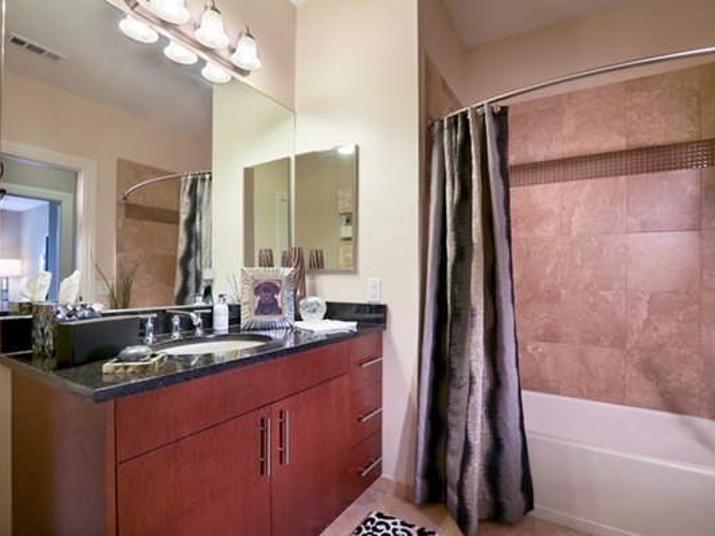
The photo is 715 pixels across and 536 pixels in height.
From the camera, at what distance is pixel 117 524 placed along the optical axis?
87cm

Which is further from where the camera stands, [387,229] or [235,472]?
[387,229]

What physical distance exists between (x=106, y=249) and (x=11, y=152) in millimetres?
412

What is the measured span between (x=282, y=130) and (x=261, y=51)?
429mm

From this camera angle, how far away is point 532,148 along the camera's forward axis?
96.9 inches

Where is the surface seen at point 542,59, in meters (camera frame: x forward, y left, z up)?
(2.45, -1.29, 1.45)

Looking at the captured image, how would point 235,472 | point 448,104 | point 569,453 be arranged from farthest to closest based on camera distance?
point 448,104 > point 569,453 > point 235,472

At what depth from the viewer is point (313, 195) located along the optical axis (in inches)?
85.1

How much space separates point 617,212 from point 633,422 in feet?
4.12

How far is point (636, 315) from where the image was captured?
83.2 inches

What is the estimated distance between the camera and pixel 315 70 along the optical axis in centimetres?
219

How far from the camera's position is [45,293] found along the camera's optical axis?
4.17ft

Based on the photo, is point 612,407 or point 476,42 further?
point 476,42

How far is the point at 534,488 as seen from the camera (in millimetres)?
1668

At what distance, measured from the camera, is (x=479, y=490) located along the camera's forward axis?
5.36ft

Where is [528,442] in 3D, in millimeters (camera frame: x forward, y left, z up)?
(1661, -810, -825)

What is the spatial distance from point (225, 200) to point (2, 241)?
35.0 inches

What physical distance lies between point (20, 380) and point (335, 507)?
4.16 feet

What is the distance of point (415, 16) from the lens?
1847 mm

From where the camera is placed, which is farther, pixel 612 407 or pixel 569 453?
pixel 612 407

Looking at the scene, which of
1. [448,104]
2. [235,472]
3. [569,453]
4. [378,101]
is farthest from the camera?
[448,104]

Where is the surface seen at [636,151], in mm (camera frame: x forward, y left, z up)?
(2123, -1696, 711)

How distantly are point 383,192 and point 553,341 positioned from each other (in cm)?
155
